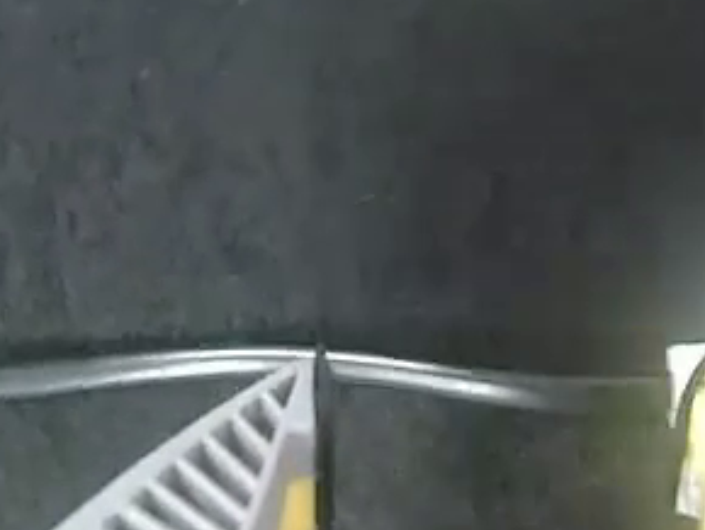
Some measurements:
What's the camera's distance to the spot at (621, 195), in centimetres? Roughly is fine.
About 14 centimetres from the camera.
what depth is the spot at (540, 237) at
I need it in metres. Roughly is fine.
Roughly 0.15 metres.
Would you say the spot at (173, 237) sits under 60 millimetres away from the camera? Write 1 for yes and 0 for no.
0
